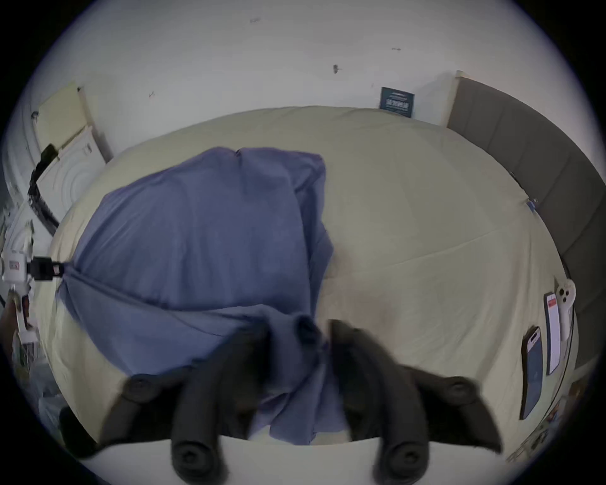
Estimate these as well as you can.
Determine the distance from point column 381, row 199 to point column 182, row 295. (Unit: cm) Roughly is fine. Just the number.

27

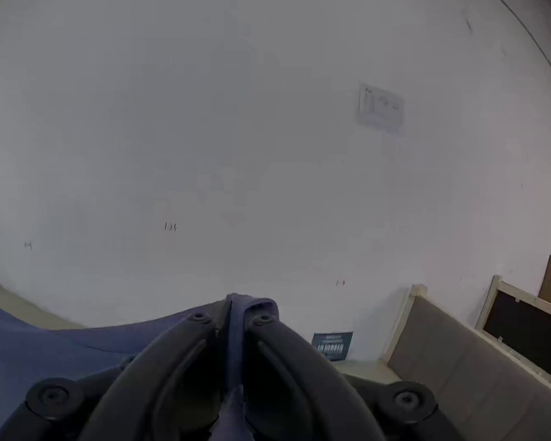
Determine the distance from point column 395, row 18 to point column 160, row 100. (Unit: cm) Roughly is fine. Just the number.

105

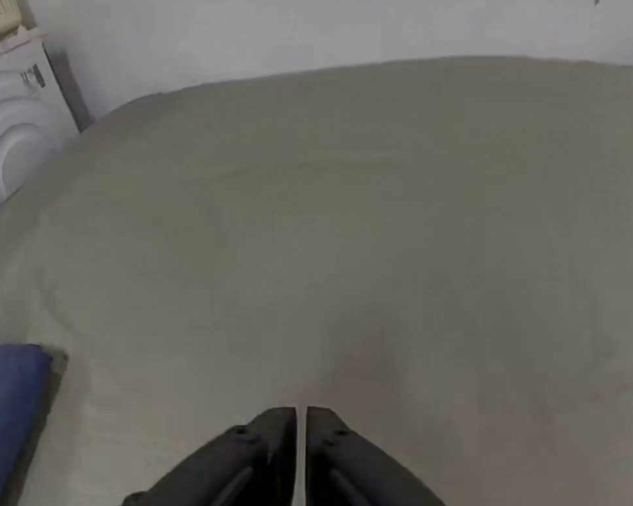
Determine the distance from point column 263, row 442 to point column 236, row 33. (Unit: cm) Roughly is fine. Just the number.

103

